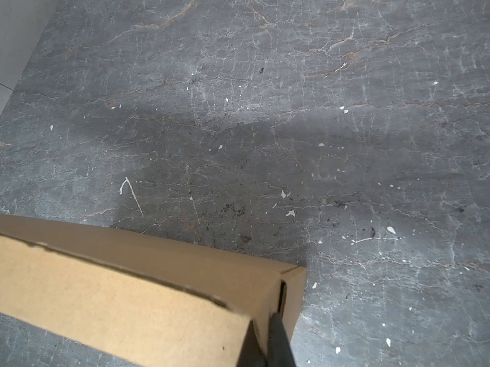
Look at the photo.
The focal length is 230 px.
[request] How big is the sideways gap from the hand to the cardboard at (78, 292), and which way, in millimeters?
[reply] left: 77
